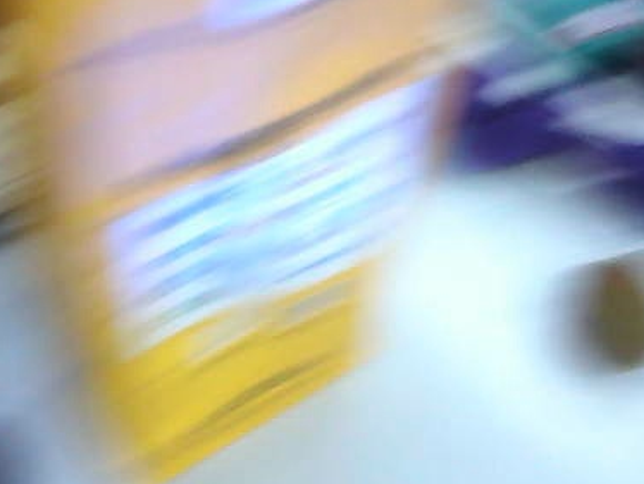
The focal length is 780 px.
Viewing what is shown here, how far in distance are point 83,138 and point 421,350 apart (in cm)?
29.0

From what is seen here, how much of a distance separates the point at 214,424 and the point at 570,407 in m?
0.21

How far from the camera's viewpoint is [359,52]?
27.2cm

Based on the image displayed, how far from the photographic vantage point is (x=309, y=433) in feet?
1.39

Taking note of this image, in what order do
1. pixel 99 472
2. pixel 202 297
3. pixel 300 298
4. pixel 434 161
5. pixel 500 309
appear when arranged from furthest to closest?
pixel 434 161 > pixel 500 309 > pixel 99 472 > pixel 300 298 > pixel 202 297

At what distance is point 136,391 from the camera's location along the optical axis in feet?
1.07

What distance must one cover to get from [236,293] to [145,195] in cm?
8.0

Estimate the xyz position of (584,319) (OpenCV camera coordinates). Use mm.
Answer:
(159, 47, 471)

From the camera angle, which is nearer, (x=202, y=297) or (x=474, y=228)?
(x=202, y=297)

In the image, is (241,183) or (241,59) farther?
(241,183)

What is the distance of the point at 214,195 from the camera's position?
0.897 feet

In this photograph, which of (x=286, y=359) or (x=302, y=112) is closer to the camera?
(x=302, y=112)

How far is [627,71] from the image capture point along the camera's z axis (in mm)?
606

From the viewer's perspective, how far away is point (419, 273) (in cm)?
51.6

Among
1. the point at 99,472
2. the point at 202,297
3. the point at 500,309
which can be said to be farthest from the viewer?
the point at 500,309

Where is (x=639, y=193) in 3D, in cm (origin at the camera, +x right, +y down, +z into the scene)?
(22.0, -3.3, 54.2)

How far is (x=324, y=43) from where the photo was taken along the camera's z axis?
25.7cm

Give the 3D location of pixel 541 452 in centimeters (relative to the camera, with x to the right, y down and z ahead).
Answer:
(12.1, 11.6, 42.6)

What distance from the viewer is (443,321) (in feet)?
1.60

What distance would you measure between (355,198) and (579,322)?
21.9 centimetres

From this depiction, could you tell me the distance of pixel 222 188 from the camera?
273 mm

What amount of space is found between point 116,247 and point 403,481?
220 mm

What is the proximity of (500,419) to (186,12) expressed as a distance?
0.31 metres
